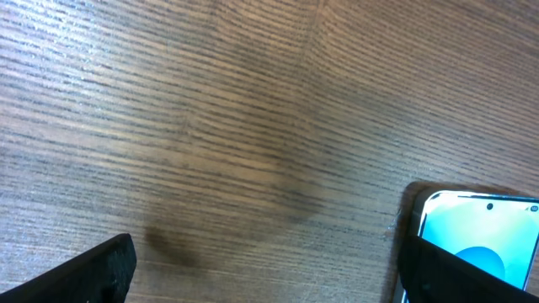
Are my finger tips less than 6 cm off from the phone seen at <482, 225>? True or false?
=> False
